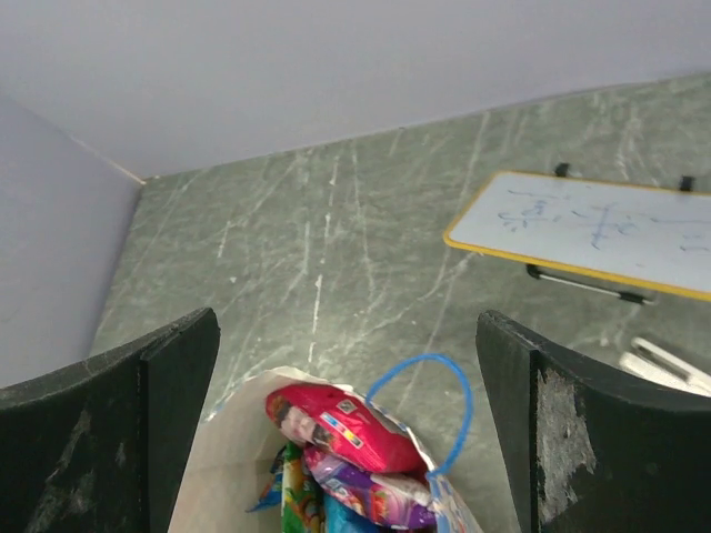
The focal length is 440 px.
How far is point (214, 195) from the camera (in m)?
0.899
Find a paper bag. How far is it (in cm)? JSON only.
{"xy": [238, 443], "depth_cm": 49.5}
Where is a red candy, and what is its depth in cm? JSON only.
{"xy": [319, 415], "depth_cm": 41.6}
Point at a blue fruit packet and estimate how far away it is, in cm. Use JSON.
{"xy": [270, 496], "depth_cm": 52.3}
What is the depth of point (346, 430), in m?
0.397
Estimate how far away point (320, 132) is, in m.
0.821
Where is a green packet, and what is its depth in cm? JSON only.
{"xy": [302, 496], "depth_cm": 47.7}
